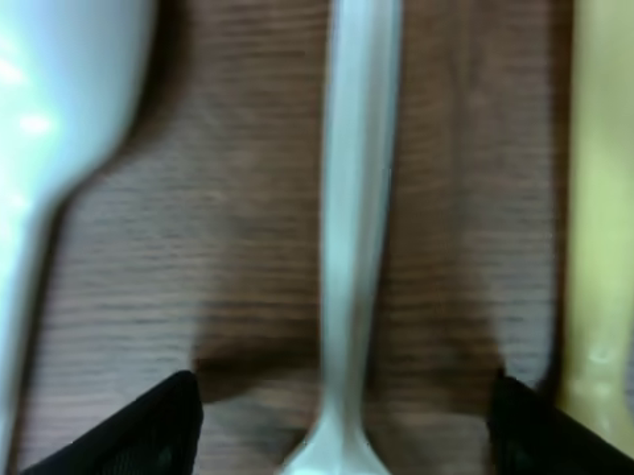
Between the yellow spoon near (x=633, y=157) and the surface at (x=324, y=408), which is nearer the lens? Return JSON.
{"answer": "yellow spoon near (x=633, y=157)"}

Tell me the distance from the camera to the surface at (x=289, y=438). [centimetres] Return JSON.
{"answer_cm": 10.4}

Check if the surface at (x=1, y=424) is closer to camera than the surface at (x=501, y=242). Return JSON.
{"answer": false}

Could you estimate how far the surface at (x=565, y=276) is from the camera in centimetres? Return JSON.
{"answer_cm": 8.7}

What's the camera's distance to the surface at (x=93, y=391) in centimetres? Return JSON.
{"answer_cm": 10.3}

